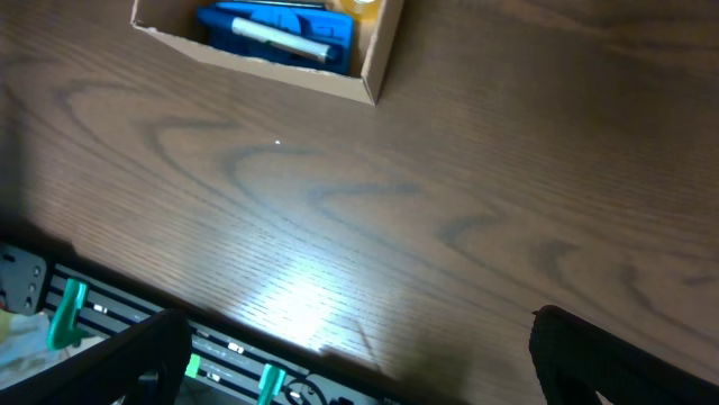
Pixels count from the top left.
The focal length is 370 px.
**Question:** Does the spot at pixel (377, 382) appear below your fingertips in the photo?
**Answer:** Yes.

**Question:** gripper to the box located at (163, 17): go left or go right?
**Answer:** left

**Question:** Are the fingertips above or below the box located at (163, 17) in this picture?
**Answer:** Below.

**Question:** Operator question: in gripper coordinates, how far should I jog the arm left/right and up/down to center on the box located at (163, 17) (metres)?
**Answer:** Left by 0.165 metres, up by 0.085 metres.

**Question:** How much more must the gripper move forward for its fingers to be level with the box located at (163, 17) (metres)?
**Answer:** 0.268 metres.

